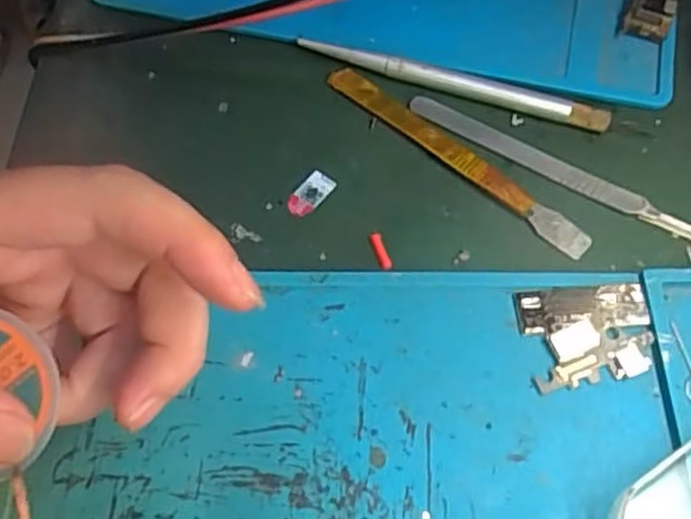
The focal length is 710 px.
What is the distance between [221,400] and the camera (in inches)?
8.92

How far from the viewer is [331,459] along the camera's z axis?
0.717ft

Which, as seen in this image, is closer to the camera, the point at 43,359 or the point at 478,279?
the point at 43,359

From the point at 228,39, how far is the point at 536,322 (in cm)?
17.4

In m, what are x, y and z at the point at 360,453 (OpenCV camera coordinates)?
(0.005, 0.060, 0.219)

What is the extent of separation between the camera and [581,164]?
27.1 cm

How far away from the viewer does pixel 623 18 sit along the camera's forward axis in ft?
0.975

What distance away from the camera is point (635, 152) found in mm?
272

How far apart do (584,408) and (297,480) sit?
9.4 cm

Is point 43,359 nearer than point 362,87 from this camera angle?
Yes

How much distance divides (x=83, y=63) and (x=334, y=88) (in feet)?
0.345

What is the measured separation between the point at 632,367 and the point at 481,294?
54mm

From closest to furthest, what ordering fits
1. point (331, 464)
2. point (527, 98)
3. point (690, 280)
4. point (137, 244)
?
1. point (137, 244)
2. point (331, 464)
3. point (690, 280)
4. point (527, 98)

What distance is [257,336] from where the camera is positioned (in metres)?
0.237

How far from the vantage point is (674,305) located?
0.242m

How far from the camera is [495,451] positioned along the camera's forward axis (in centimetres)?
21.9

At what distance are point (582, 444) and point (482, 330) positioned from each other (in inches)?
1.84

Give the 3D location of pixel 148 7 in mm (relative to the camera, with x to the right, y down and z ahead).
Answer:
(-85, -109, 305)

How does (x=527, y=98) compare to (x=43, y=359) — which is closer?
(x=43, y=359)

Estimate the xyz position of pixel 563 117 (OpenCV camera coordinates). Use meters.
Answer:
(0.085, -0.056, 0.276)

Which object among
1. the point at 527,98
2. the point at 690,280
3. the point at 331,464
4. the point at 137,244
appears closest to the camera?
the point at 137,244

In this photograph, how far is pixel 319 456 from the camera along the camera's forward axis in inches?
8.61

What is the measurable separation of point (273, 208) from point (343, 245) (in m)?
0.030
